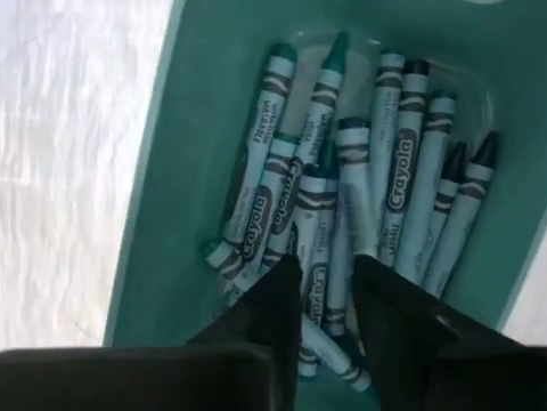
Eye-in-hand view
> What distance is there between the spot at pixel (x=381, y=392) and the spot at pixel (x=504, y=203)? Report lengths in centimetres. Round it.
Around 7 cm
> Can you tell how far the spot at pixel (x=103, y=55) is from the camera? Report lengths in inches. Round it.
Around 6 in
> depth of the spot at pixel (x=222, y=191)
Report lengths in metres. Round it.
Around 0.13 m
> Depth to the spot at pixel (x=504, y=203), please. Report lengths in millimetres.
Around 108 mm
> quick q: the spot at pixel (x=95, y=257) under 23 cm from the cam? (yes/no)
Yes
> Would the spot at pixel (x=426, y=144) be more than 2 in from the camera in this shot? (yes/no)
Yes
